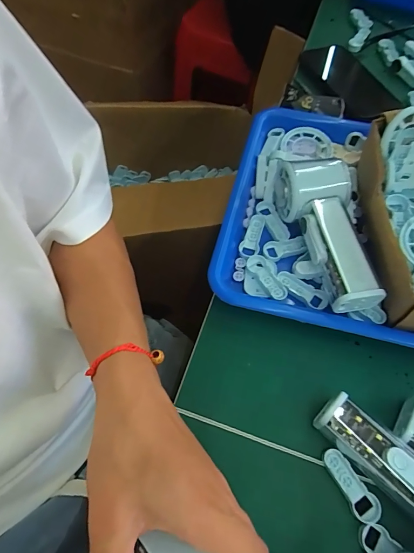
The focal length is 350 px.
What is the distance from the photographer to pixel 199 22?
2.691ft

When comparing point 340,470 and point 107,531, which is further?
point 340,470

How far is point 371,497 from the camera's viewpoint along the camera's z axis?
0.815ft

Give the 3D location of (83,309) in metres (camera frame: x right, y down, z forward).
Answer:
(-0.102, 0.027, 0.286)

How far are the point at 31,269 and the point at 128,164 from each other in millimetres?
680

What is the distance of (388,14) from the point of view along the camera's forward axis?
0.515 m

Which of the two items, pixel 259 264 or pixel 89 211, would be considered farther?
pixel 259 264

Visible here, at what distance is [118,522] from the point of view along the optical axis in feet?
0.534

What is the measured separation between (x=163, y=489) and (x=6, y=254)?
0.165 metres

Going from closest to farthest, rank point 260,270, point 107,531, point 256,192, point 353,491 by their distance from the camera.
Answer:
1. point 107,531
2. point 353,491
3. point 260,270
4. point 256,192

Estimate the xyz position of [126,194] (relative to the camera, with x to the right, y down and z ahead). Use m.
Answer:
(-0.129, -0.132, 0.556)

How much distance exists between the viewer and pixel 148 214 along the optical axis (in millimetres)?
540

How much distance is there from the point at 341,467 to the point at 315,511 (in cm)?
3.8

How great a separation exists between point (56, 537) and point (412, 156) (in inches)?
17.81

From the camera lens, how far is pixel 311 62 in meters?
0.450

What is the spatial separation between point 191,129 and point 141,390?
665mm

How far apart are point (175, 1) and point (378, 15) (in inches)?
31.68

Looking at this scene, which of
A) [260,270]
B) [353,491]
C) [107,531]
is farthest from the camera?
[260,270]

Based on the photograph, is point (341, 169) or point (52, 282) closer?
point (52, 282)

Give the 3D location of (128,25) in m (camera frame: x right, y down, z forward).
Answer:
(-0.206, -0.657, 0.902)

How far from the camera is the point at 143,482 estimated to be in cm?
17.1

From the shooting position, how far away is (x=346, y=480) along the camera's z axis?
0.253 m

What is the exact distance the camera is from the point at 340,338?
1.018ft
